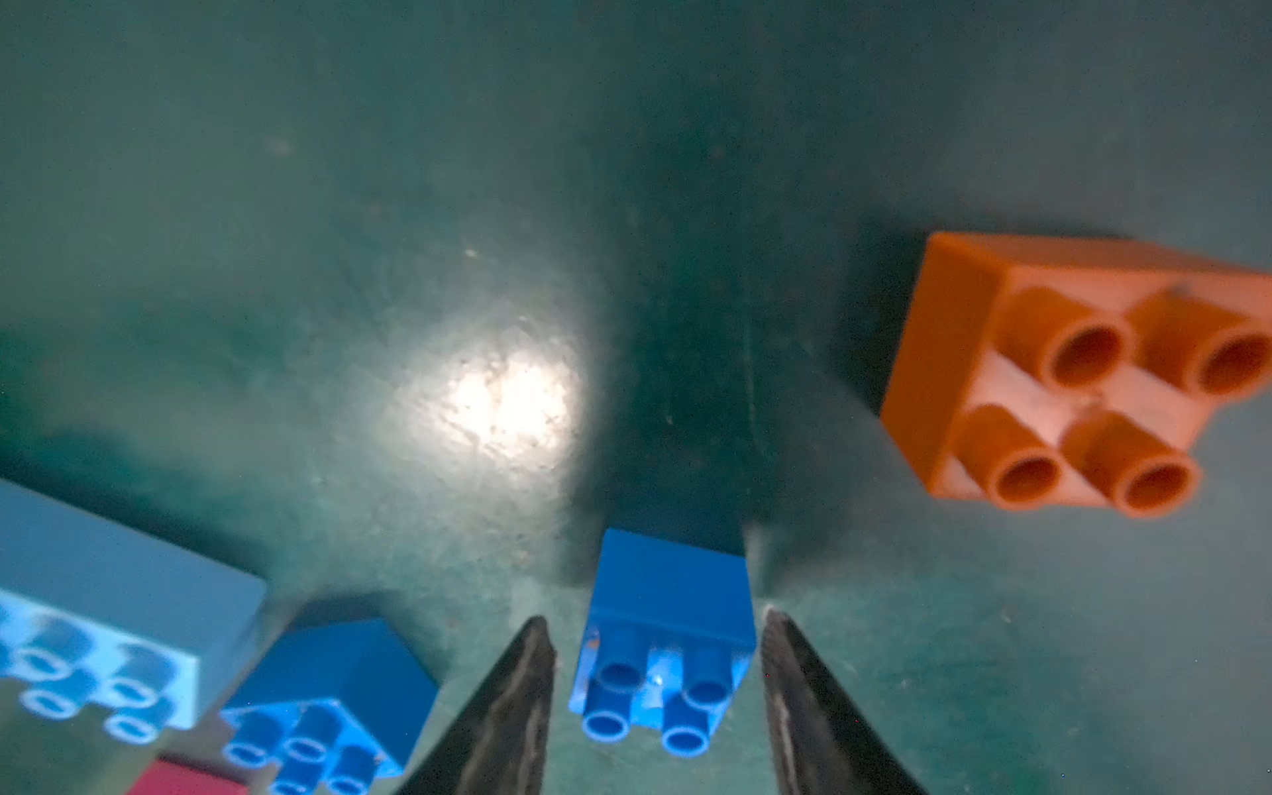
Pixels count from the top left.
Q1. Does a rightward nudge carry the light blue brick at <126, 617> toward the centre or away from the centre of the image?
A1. toward the centre

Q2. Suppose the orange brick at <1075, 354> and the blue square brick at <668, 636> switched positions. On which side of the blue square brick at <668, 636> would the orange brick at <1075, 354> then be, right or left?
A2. left

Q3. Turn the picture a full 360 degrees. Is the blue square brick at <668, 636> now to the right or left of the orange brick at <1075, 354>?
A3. left

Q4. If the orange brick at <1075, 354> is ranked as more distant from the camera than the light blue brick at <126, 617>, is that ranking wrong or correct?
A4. wrong

